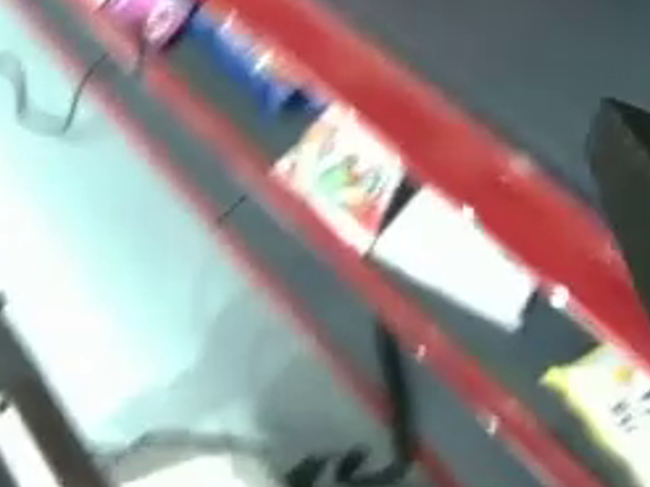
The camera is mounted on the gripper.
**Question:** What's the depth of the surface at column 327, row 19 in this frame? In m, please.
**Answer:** Roughly 0.378 m.

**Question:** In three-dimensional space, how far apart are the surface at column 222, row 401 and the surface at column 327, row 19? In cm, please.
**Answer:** 99.8 cm

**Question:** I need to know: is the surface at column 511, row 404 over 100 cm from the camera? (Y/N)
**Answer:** N.

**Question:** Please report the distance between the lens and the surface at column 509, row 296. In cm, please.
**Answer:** That's 72.8 cm.

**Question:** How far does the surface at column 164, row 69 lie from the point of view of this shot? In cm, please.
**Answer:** Estimated at 90.9 cm.

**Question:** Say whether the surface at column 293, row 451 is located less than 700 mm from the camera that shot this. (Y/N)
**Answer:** N.

